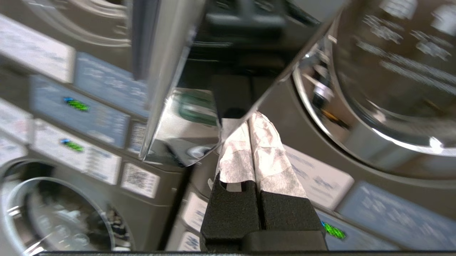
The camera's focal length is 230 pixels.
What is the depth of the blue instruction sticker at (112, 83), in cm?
58.8
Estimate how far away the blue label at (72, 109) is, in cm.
64.4
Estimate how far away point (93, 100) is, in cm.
59.0
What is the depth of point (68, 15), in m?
0.560
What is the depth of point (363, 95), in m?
0.417
